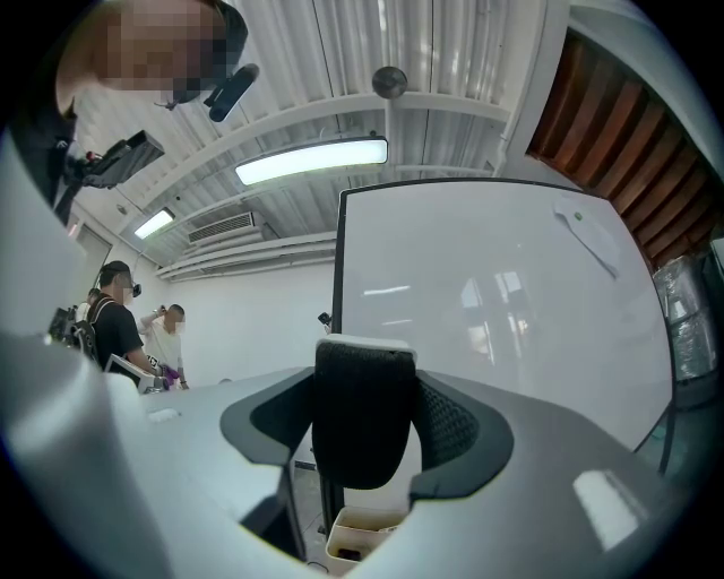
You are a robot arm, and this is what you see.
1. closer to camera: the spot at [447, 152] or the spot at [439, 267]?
the spot at [439, 267]
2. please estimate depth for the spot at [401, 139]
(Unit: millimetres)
approximately 1150 millimetres
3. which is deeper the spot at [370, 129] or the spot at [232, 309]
the spot at [232, 309]
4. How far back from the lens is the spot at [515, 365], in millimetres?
approximately 221 millimetres
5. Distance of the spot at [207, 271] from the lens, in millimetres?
approximately 2664 millimetres
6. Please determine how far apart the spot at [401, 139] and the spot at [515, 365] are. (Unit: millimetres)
approximately 1657 millimetres
